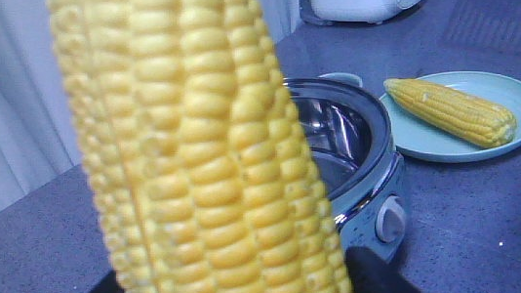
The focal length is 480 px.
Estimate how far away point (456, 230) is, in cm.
47.1
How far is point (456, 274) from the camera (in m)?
0.431
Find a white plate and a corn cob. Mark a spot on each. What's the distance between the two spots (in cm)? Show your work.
White plate: pixel (418, 138), depth ≈ 59.9 cm
Corn cob: pixel (212, 203), depth ≈ 8.3 cm
Difference across the image ≈ 22.5 cm
Depth difference = 59.9 - 8.3 = 51.6 cm
Total distance = √(difference across the image² + depth difference²) = √(22.5² + 51.6²) = 56.3 cm
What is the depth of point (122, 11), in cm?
8.0
